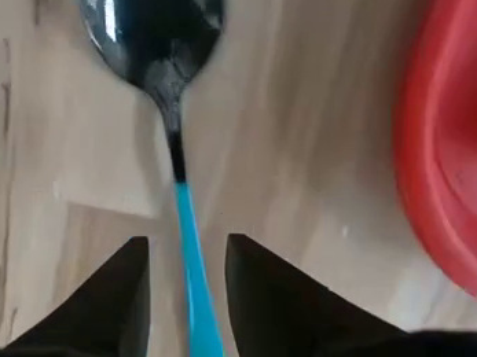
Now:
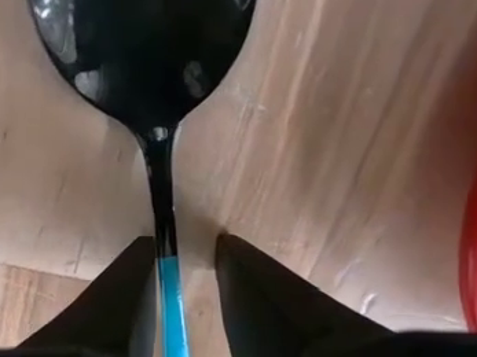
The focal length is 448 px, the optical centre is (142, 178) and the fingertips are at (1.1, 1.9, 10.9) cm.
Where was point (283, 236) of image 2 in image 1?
[272, 172]
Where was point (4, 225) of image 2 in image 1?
[68, 173]
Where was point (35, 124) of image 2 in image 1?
[88, 99]
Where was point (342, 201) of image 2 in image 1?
[314, 142]
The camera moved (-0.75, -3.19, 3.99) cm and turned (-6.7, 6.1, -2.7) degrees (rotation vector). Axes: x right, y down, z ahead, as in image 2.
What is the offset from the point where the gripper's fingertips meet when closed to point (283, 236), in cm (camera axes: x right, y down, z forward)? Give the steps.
In image 1: (272, 172)
Lens distortion: small
With the camera's turn undone = (272, 172) rotated by (6.7, -6.1, 2.7) degrees = (224, 125)
Disparity in y = 125 - 236 = -111 px
Pixels from centre = 125 - 178 = -53 px
Depth = (focal length * move down - pixels from centre * move ahead) / disparity = (448 * (-3.19) - (-53) * 3.99) / (-111) = (-1429.12 - (-211.47)) / (-111) = -1217.65 / (-111) = 11.0 cm
Right of the camera = (x - centre x) * depth / focal length = (283 - 142) * 11.0 / 448 = 3.5 cm
Down from the camera = (y - centre y) * depth / focal length = (236 - 178) * 11.0 / 448 = 1.4 cm
Offset = (right, down, depth) - fingertips = (3.5, 1.4, 11.0) - (1.1, 1.9, 10.9) = (2.4, -0.5, 0.1) cm
Between the fingers? maybe
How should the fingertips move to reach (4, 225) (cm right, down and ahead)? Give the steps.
In image 1: (68, 173)
Lens distortion: small
With the camera's turn undone = (68, 173) rotated by (6.7, -6.1, 2.7) degrees = (19, 115)
Disparity in y = 115 - 225 = -110 px
Pixels from centre = 115 - 178 = -63 px
Depth = (focal length * move down - pixels from centre * move ahead) / disparity = (448 * (-3.19) - (-63) * 3.99) / (-110) = (-1429.12 - (-251.37)) / (-110) = -1177.75 / (-110) = 10.7 cm
Right of the camera = (x - centre x) * depth / focal length = (4 - 142) * 10.7 / 448 = -3.3 cm
Down from the camera = (y - centre y) * depth / focal length = (225 - 178) * 10.7 / 448 = 1.1 cm
Offset = (right, down, depth) - fingertips = (-3.3, 1.1, 10.7) - (1.1, 1.9, 10.9) = (-4.4, -0.8, -0.2) cm
Between the fingers? maybe
